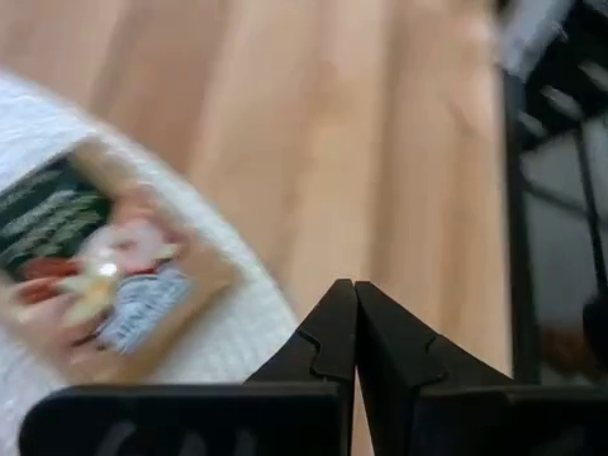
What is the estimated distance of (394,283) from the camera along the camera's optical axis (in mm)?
207

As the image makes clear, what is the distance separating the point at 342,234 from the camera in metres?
0.204

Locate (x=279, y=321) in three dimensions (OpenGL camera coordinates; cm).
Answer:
(-1.0, -4.0, -17.5)

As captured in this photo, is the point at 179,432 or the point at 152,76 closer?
the point at 179,432

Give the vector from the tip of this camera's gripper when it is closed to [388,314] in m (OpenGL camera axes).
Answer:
(0.002, 0.002, 0.026)

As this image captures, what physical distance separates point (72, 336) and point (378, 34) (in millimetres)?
239

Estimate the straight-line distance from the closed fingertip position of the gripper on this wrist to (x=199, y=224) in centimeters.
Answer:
9.0

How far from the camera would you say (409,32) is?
0.912ft

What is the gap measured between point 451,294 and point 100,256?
0.561 feet

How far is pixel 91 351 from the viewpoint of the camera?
0.144 m

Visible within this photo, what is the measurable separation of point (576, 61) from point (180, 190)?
0.427m

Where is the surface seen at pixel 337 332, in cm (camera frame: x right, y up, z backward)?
(0.6, -1.9, -7.4)

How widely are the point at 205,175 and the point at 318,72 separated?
0.314 ft

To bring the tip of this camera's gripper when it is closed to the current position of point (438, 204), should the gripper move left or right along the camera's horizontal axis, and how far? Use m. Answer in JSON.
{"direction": "right", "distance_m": 0.064}

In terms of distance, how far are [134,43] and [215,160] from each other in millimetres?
66

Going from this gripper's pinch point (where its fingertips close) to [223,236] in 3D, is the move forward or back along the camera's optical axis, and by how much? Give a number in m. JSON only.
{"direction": "forward", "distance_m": 0.068}

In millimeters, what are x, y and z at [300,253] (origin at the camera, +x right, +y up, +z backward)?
(-1, -12, -191)

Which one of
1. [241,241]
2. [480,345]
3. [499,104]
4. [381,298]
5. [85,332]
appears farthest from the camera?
[499,104]

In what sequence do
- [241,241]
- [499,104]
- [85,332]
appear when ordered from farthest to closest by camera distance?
[499,104], [241,241], [85,332]

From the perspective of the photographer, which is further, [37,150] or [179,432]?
[37,150]

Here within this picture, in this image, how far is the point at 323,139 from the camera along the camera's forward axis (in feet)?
0.716

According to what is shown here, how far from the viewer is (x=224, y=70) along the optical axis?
0.679 feet

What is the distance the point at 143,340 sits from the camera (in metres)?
0.152

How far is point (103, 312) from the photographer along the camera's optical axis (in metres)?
0.149

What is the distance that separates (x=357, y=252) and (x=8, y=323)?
14.2 centimetres

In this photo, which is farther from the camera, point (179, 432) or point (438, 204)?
point (438, 204)

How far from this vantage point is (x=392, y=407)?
0.228 feet
